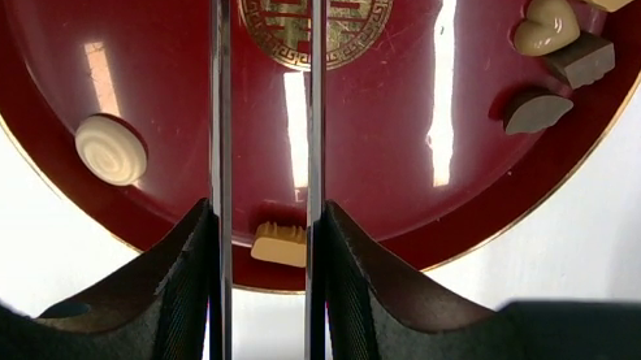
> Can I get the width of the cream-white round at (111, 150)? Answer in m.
0.027 m.
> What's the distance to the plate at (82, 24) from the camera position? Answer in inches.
9.1 in.
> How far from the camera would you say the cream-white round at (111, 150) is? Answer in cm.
24.4 cm.
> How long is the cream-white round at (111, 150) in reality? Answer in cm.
3.8 cm.
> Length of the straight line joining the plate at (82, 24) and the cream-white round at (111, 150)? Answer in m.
0.060 m.
